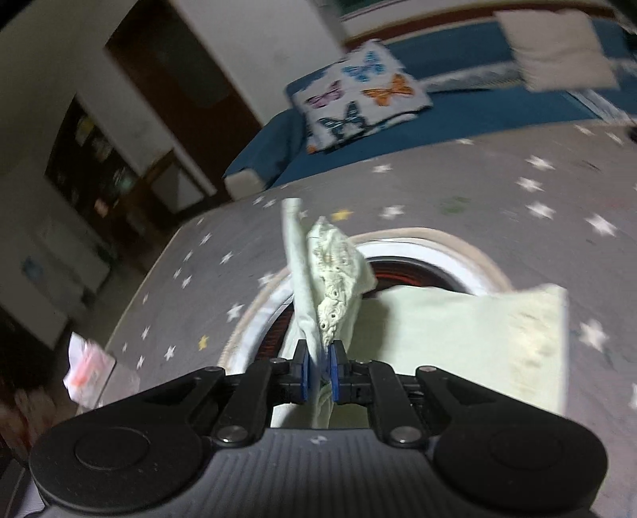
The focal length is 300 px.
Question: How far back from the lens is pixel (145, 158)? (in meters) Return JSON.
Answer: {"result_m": 2.46}

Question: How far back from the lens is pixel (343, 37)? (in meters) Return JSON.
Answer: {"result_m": 1.54}

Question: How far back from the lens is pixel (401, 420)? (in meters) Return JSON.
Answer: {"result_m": 0.06}

